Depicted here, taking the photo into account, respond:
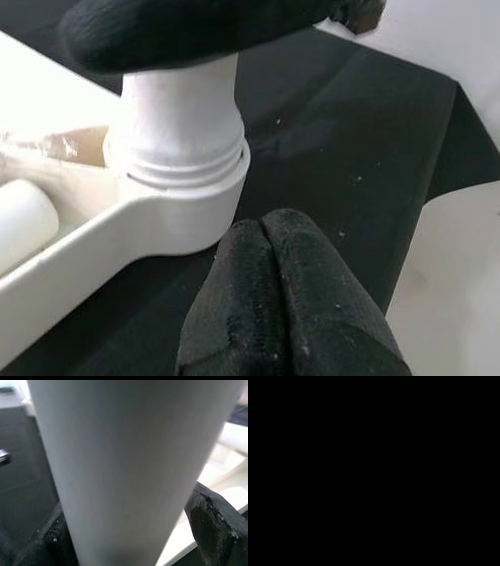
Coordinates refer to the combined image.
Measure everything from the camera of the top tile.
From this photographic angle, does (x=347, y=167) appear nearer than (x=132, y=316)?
No

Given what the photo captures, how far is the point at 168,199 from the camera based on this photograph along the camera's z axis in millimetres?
163

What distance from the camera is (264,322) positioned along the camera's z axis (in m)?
0.063

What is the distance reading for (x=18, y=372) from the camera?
0.459 feet

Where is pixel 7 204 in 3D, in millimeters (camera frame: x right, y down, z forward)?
(-95, 7, 158)

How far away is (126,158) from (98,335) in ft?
0.227

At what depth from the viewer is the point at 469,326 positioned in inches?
20.21

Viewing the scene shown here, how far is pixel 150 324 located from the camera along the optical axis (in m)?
0.162

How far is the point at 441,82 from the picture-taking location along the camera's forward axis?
0.366 meters

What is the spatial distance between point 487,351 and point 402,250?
40.1 centimetres

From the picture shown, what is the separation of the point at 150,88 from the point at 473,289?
474 mm

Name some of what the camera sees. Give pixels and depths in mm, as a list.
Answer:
- corner socket (180, 173): 160 mm

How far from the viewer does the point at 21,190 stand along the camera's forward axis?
0.545 feet

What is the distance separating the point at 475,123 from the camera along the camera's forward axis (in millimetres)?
359

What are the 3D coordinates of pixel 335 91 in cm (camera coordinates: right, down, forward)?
(6.7, -7.5, 32.5)

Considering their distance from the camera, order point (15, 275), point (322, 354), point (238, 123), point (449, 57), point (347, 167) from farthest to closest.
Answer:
1. point (449, 57)
2. point (347, 167)
3. point (238, 123)
4. point (15, 275)
5. point (322, 354)

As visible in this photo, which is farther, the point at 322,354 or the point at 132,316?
the point at 132,316

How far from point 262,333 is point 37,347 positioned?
123 mm
